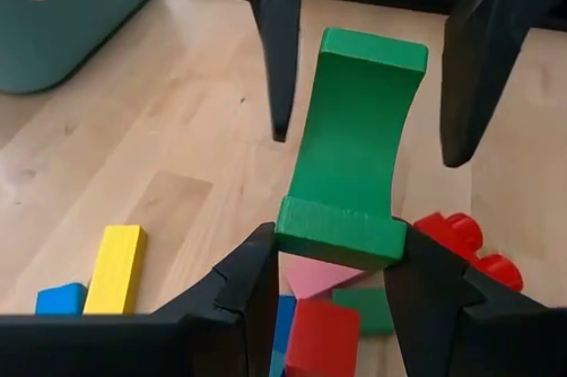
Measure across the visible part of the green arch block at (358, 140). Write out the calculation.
Real size ~ 6.2 cm
Opposite edges: (335, 262), (378, 36)
Size in the image = sqrt((378 - 335)**2 + (262 - 36)**2) = 230 px
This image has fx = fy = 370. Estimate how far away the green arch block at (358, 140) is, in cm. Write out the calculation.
Depth = focal length * real size / size in the image = 370 * 6.2 / 230 = 10.0 cm
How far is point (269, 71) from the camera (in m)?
0.102
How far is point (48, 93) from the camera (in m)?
0.345
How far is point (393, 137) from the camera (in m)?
0.102
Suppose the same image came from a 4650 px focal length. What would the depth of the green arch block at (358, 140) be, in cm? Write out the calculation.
Depth = focal length * real size / size in the image = 4650 * 6.2 / 230 = 125.3 cm
